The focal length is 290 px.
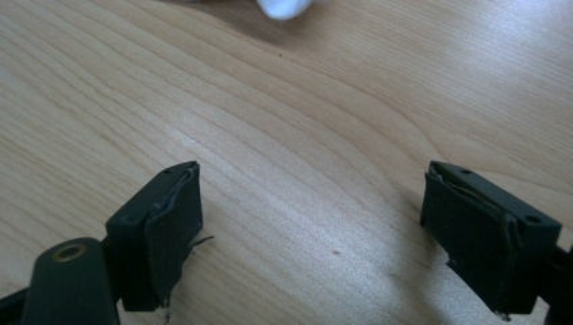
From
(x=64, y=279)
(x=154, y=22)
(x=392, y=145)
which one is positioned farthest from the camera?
(x=154, y=22)

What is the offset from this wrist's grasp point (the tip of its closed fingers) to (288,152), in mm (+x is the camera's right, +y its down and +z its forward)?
(-8, -10, 4)

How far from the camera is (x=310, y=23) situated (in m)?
0.150

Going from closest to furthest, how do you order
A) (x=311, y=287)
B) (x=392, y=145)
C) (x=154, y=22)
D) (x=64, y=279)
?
(x=64, y=279) < (x=311, y=287) < (x=392, y=145) < (x=154, y=22)

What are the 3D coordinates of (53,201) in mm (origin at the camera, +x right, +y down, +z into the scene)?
(-86, 14, 108)

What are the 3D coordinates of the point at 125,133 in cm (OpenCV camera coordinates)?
(-6.7, -1.2, 12.1)

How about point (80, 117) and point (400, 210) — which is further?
point (80, 117)

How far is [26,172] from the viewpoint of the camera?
0.114 metres

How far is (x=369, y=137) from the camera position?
0.119m

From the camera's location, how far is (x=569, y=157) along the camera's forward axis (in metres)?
0.114

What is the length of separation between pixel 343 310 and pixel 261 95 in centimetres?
8.9

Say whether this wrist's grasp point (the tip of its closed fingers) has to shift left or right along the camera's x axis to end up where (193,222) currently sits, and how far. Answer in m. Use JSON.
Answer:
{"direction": "left", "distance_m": 0.036}

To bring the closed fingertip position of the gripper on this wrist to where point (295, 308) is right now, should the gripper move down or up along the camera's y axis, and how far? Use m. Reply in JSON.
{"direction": "down", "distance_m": 0.039}

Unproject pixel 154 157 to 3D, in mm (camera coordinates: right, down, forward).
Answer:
(-52, -2, 116)

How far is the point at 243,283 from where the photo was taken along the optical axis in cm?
9.5

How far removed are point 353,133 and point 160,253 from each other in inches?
3.32

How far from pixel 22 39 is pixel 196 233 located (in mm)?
142

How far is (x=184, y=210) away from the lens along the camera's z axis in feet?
0.254

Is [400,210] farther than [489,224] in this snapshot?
Yes

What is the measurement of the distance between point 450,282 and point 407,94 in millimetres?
77

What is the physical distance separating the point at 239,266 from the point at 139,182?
50 mm

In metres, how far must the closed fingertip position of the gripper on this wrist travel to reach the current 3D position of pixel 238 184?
0.027

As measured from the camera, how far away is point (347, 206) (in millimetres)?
106

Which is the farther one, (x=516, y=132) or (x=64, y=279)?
(x=516, y=132)

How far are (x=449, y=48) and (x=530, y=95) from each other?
0.041m

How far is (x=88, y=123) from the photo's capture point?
124mm

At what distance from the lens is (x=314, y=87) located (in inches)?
5.15
